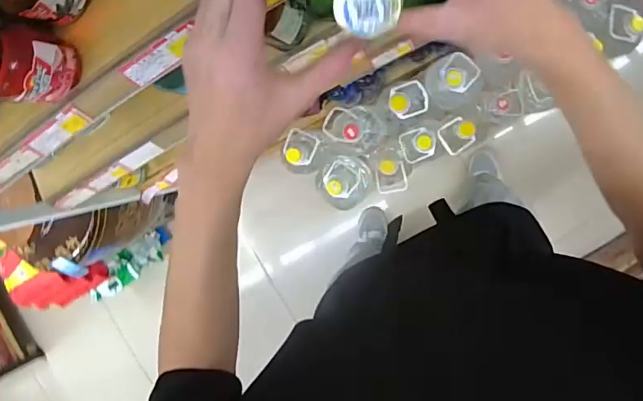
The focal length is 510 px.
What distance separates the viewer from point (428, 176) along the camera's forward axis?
1.484 metres

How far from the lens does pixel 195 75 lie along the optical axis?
1.125ft

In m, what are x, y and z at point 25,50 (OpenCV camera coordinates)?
(-0.273, -0.124, 0.387)

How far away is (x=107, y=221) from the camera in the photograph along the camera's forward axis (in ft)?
3.814

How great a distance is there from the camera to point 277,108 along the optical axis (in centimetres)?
34.8

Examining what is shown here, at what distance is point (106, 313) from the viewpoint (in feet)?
6.035

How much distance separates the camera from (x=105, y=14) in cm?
45.2

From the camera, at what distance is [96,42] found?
1.507ft

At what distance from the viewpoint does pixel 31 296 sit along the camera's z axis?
152.0cm

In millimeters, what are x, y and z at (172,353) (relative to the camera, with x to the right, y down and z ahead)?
(-137, 143, 435)

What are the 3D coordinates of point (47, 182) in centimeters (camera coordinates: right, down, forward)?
(-52.5, -1.7, 86.7)

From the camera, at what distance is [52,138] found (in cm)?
51.3

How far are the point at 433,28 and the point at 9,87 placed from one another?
0.379m
